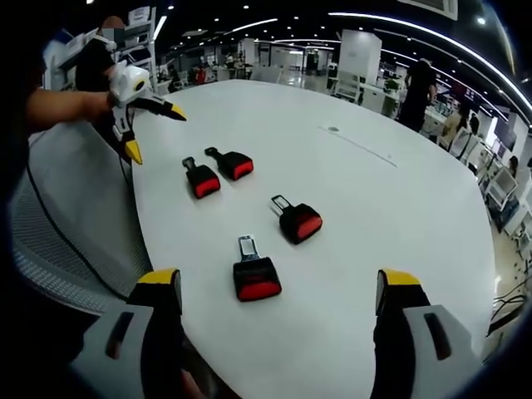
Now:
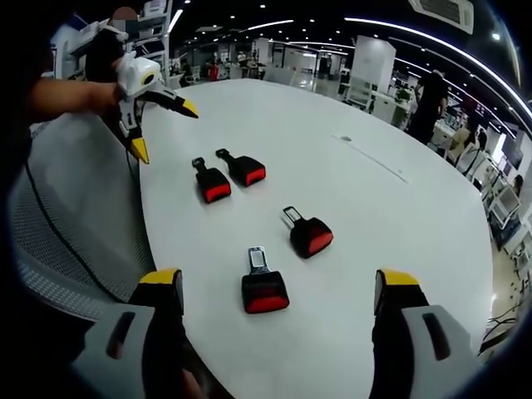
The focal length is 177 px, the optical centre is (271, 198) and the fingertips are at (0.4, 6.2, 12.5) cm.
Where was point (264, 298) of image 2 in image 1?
[255, 284]
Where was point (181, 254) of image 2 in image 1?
[175, 250]
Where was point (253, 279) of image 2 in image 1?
[244, 266]
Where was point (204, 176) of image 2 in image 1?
[193, 174]
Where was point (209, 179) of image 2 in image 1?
[199, 176]
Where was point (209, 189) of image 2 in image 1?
[199, 185]
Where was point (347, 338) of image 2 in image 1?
[344, 323]
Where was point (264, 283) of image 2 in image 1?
[255, 269]
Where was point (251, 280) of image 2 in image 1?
[242, 267]
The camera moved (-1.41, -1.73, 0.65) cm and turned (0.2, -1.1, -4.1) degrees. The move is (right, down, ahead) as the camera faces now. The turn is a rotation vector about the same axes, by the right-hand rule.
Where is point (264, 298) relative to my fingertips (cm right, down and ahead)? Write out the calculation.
Same point in image 1: (255, 284)
Lens distortion: too large to triangulate
Depth ≈ 18.2 cm
Right of the camera ≈ -0.9 cm
Down from the camera ≈ 11.5 cm
From the fingertips = (right, down, depth) − fingertips = (-0.9, 11.5, 18.2) − (0.4, 6.2, 12.5) = (-1.3, 5.3, 5.7) cm
If I closed now, would that point be between the fingertips? no
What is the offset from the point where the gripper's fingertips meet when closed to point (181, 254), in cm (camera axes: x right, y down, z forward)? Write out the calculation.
Same point in image 1: (175, 250)
Lens distortion: too large to triangulate
Depth ≈ 23.1 cm
Right of the camera ≈ -13.5 cm
Down from the camera ≈ 8.4 cm
From the fingertips = (right, down, depth) − fingertips = (-13.5, 8.4, 23.1) − (0.4, 6.2, 12.5) = (-13.9, 2.2, 10.6) cm
If I closed now, would that point be between the fingertips? no
